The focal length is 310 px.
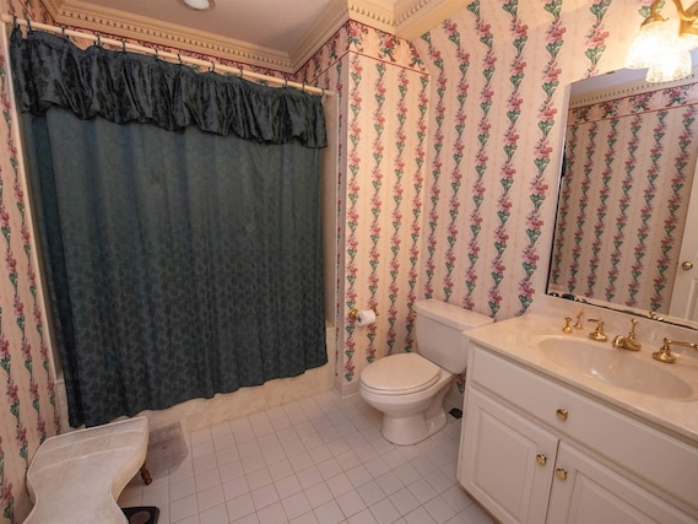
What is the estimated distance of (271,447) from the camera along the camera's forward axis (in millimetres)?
1743

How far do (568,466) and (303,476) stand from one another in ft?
3.78

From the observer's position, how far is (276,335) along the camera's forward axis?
2007mm

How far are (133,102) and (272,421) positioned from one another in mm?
1880

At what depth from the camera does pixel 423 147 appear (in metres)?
2.13

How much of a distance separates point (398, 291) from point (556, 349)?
1079 millimetres

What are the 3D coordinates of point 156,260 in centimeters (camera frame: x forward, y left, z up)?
(161, 99, 1)

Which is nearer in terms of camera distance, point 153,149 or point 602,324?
point 602,324

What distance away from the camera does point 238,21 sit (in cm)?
188

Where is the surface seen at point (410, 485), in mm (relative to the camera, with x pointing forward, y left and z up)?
(1516, -295, -1077)

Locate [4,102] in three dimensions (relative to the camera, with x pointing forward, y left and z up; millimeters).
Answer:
(1248, 1374, 635)

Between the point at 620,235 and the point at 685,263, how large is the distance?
23 centimetres

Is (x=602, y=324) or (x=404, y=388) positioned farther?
(x=404, y=388)

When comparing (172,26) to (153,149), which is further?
(172,26)

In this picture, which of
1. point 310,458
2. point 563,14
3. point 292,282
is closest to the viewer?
point 563,14

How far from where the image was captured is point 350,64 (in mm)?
1780

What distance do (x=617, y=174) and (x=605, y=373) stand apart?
0.80 metres

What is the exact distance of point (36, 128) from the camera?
1381mm

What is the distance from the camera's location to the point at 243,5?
1.72 metres

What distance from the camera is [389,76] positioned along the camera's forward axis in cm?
192

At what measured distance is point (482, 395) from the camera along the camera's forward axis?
4.19 ft

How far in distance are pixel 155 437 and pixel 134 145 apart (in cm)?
155

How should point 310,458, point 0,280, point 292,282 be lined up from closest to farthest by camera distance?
point 0,280
point 310,458
point 292,282
